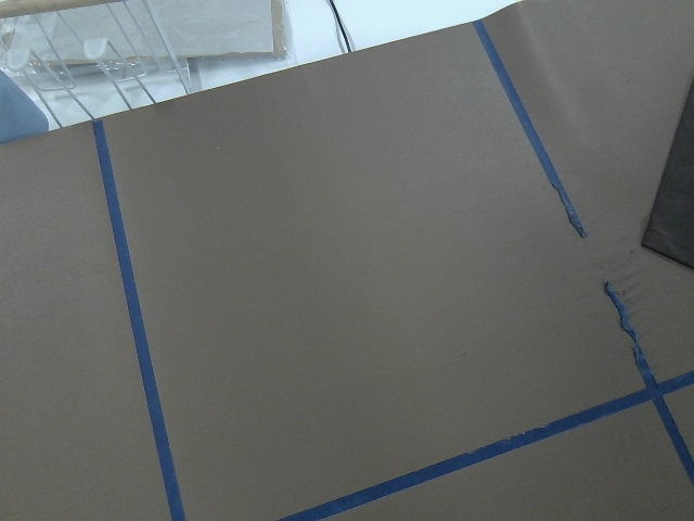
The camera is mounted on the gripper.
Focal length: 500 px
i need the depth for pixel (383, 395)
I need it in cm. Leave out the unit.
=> 42.3
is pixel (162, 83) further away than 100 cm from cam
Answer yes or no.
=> no
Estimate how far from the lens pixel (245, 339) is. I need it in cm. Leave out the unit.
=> 43.6
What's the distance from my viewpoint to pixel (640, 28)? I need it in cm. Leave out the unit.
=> 53.6
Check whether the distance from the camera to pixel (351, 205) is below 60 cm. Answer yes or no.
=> yes
